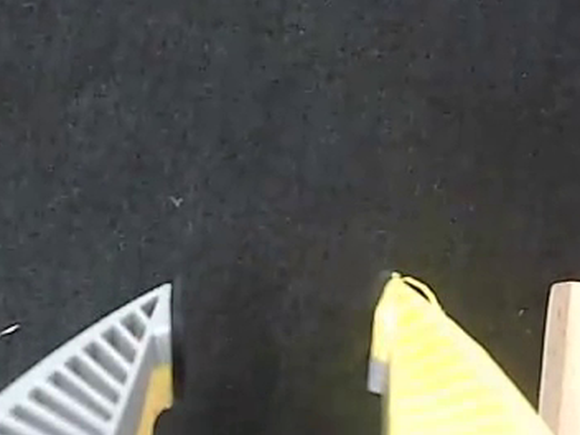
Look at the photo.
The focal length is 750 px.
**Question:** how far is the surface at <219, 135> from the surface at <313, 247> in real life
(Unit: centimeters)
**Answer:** 3.1

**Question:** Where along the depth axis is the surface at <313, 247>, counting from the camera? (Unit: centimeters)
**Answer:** 15.9

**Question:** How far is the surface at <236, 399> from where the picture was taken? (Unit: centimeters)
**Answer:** 15.0

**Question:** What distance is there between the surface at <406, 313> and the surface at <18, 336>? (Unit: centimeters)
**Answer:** 7.4

